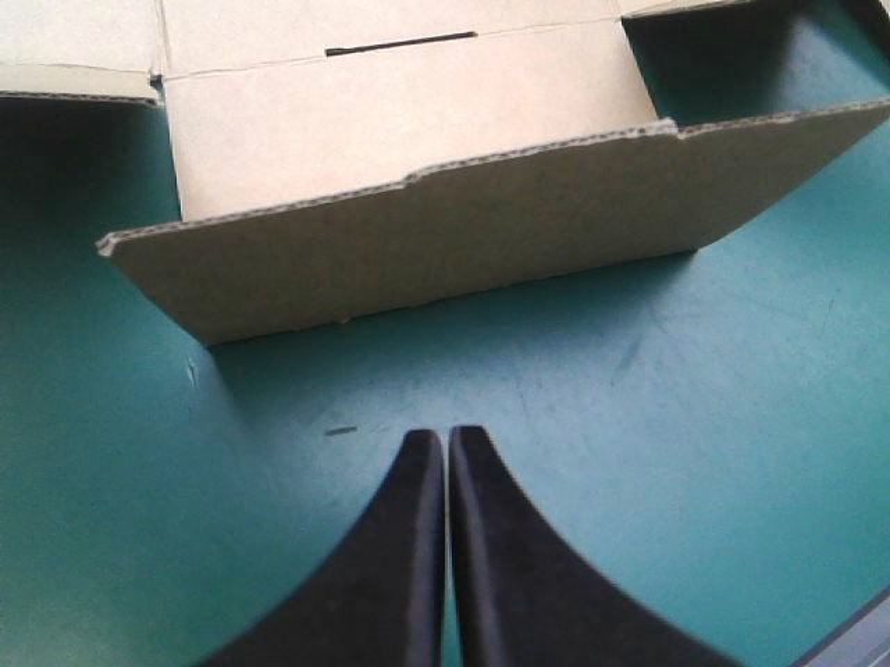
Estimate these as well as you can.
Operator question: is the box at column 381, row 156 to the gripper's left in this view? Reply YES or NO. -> YES.
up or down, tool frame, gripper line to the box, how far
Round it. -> Up: 3 cm.
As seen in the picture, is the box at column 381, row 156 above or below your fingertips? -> Above.
